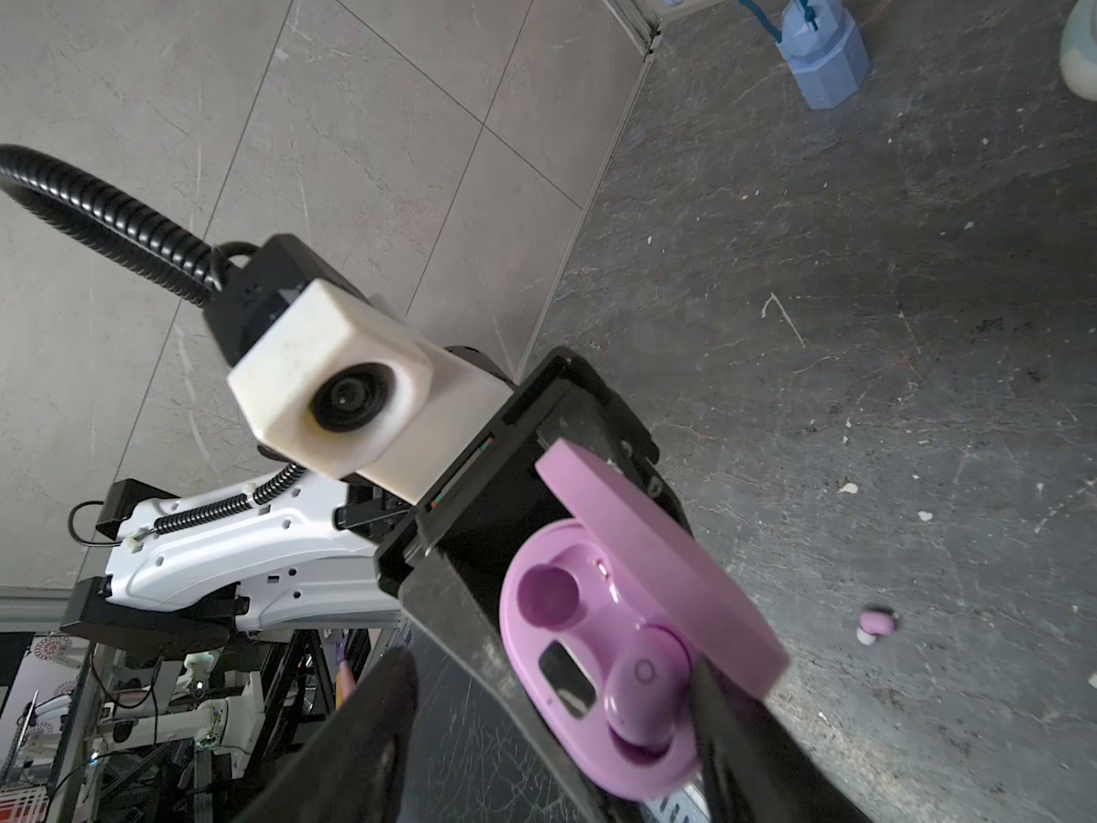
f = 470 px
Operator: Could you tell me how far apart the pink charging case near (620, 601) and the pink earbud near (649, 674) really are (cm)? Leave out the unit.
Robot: 1.7
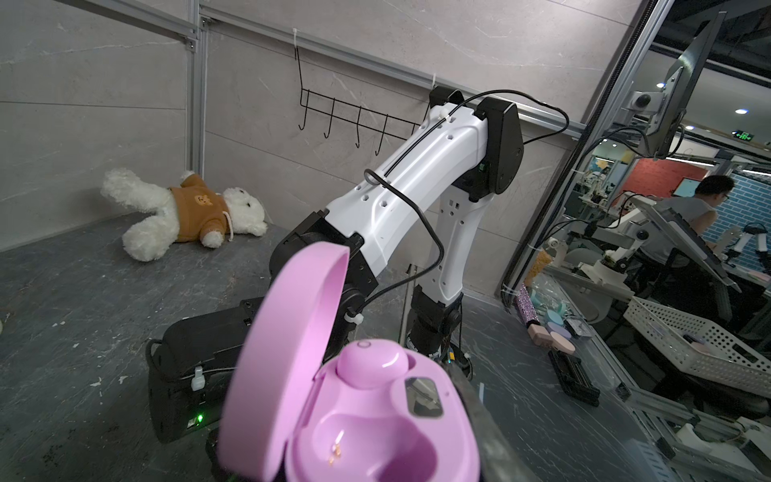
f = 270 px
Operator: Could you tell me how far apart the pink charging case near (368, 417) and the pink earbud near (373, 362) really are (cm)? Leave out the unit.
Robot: 1.3
